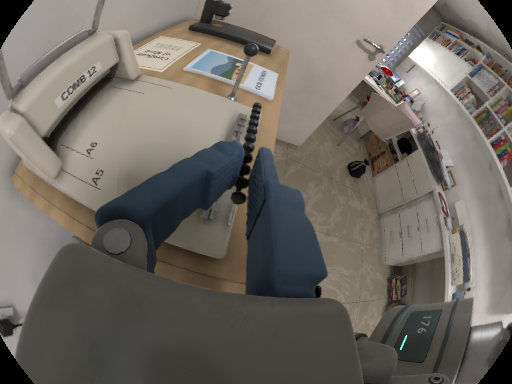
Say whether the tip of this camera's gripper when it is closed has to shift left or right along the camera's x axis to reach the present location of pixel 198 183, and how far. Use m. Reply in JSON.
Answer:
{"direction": "left", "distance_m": 0.027}

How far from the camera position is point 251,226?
0.090 m

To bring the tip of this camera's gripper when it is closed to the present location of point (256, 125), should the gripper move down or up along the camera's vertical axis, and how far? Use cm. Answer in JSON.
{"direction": "up", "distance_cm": 5.0}

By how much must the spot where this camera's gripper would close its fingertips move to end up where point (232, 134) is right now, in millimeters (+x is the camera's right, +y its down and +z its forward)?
(-29, -55, 87)

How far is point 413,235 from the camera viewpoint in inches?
44.49

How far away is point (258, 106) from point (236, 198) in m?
0.143

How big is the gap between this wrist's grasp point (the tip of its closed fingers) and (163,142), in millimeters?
130

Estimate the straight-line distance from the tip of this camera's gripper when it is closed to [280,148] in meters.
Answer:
1.345

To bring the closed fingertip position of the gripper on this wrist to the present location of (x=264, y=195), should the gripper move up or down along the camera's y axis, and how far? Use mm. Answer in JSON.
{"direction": "down", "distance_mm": 25}

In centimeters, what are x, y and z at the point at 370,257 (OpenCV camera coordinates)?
(109.5, 62.7, 136.4)

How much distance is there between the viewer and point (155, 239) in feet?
0.212

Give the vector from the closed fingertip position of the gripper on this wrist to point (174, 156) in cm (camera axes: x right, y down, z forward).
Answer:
(-9.5, -1.9, 5.1)

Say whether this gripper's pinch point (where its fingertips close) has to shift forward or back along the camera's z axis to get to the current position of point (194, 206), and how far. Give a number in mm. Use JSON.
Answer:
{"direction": "back", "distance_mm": 50}

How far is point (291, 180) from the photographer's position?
1.336 meters

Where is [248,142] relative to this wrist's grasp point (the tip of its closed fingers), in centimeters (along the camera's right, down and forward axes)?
(-0.5, -2.3, 1.7)

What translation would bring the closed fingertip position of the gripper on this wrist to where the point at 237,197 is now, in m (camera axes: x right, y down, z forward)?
(-0.011, 0.027, -0.017)

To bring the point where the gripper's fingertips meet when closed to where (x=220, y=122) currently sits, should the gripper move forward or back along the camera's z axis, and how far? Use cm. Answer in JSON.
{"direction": "forward", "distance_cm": 9.6}

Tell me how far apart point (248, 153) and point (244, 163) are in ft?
0.036

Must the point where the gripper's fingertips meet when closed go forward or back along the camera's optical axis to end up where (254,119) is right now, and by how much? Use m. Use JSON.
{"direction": "forward", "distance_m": 0.041}

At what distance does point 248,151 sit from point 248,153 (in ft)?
0.045
